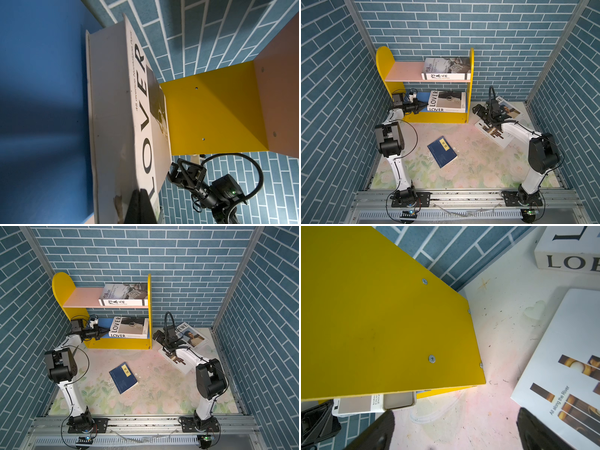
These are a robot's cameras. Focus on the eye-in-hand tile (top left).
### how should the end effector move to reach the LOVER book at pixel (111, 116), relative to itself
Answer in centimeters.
2.2 left, 4.3 up, 3.8 forward

